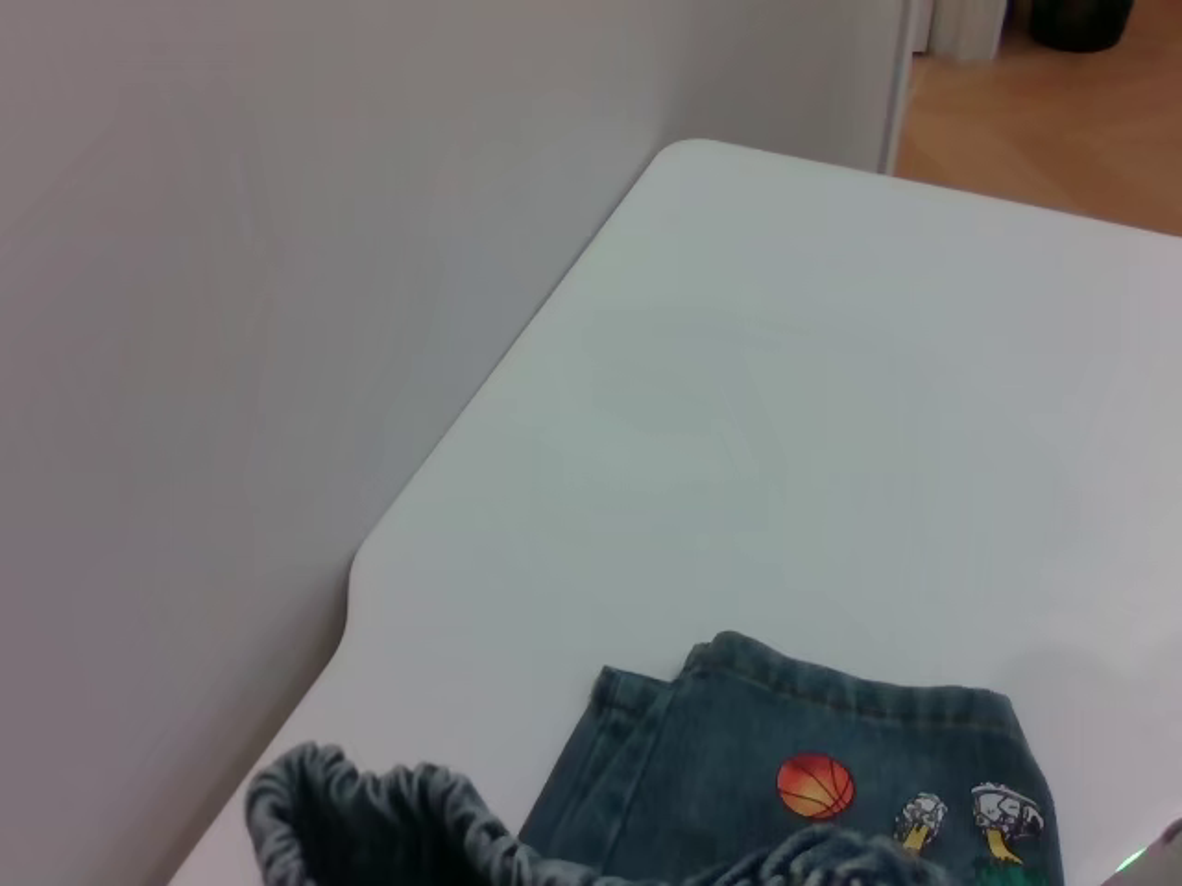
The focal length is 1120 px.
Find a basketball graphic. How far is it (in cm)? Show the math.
Position in the image: (817, 783)
Edge pixels: (778, 787), (854, 787)
Size in the image = 854 - 778 = 76 px
Physical size ≈ 2.8 cm
Depth = focal length × physical size / size in the image = 1120 × 2.8 / 76 = 41.3 cm
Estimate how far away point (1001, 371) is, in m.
0.583
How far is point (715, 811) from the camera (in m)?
0.429
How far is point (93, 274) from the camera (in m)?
0.342
